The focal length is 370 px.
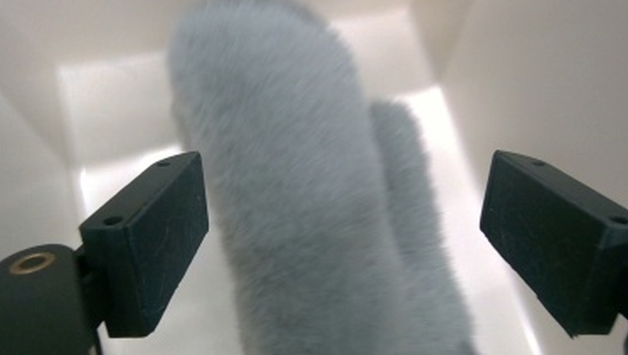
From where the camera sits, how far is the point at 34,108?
18.1 centimetres

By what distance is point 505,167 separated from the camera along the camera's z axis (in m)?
0.098

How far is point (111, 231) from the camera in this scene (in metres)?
0.070

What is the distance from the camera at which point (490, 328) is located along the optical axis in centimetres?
19.9

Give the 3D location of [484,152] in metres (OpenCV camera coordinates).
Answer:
(0.103, -0.015, 0.219)

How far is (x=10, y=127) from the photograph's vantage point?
0.566 ft

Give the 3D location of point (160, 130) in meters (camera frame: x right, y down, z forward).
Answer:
(-0.080, -0.024, 0.192)

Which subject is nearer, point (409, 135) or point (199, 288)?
point (199, 288)

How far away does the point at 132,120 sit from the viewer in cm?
19.1

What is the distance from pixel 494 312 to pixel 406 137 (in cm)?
11.2

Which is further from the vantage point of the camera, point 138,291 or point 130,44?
point 130,44

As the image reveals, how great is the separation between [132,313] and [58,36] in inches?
6.90

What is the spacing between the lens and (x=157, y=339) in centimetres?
17.2

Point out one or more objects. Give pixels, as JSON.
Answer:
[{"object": "grey mitten", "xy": [319, 231]}]

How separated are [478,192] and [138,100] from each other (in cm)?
20.0

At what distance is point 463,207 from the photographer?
21.5 cm

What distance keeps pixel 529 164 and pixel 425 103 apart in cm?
14.0

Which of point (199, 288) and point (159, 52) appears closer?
point (199, 288)
